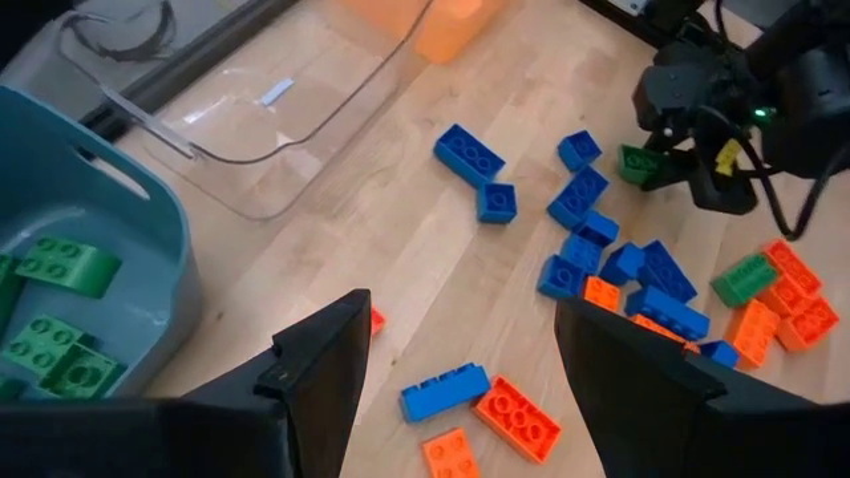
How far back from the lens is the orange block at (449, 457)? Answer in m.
0.304 m, roughly.
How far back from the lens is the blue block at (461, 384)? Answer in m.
0.314 m, roughly.
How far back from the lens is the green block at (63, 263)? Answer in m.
0.295 m, roughly.
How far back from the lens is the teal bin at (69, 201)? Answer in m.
0.324 m, roughly.
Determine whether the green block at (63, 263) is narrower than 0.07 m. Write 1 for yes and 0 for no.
1
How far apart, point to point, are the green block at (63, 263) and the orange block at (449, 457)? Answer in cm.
I get 30.2 cm.
